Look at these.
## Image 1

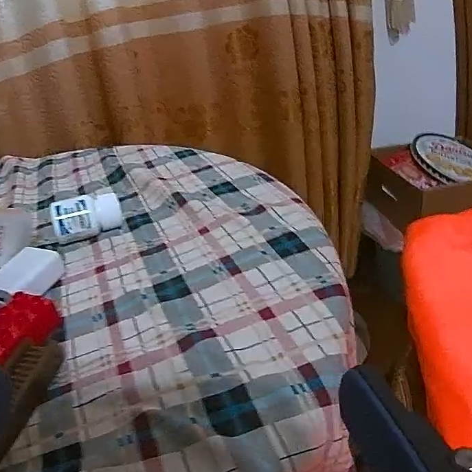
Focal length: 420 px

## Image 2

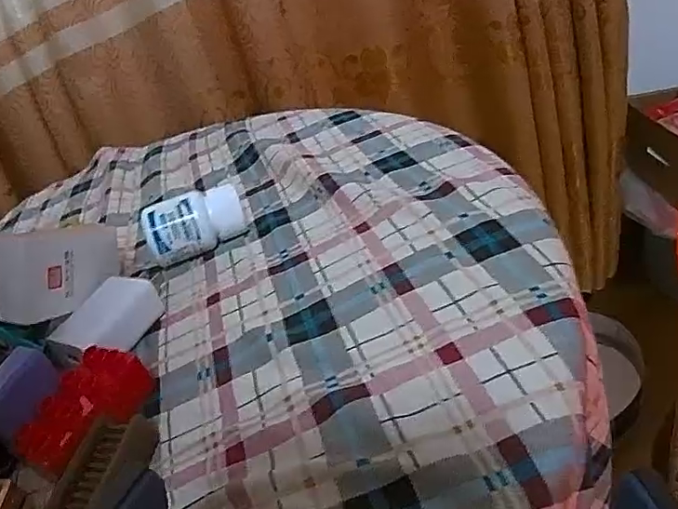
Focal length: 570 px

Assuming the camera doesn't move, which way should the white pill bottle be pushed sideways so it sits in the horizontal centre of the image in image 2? right
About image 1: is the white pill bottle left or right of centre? left
